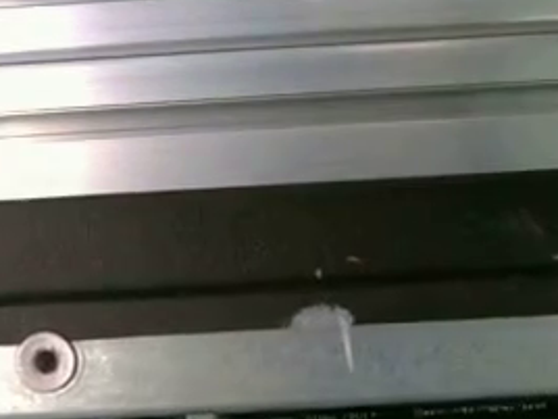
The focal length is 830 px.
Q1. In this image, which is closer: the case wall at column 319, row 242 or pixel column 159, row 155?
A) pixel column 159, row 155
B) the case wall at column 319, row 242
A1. B)

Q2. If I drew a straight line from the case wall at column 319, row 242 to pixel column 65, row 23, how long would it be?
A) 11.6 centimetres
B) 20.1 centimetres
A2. B)

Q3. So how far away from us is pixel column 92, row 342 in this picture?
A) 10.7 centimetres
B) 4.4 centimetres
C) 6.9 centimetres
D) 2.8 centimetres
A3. C)

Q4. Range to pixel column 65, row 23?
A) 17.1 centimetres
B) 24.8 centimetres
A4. B)

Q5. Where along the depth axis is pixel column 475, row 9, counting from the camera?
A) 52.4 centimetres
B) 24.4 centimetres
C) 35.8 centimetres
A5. B)

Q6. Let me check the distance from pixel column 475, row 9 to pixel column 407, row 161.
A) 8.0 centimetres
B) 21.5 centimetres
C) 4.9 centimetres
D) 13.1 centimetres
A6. C)

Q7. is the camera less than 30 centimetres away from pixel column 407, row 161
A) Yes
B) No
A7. A)

